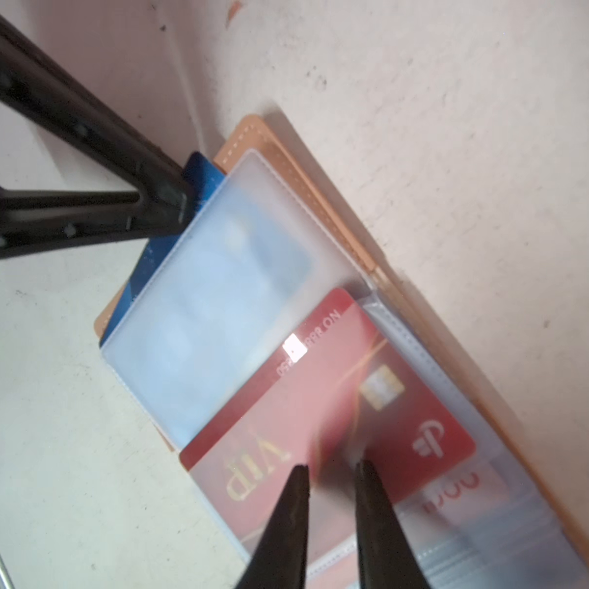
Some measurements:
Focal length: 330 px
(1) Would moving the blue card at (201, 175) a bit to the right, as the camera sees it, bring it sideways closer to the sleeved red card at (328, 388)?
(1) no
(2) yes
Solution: 2
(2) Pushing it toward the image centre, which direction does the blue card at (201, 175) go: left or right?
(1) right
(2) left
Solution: 1
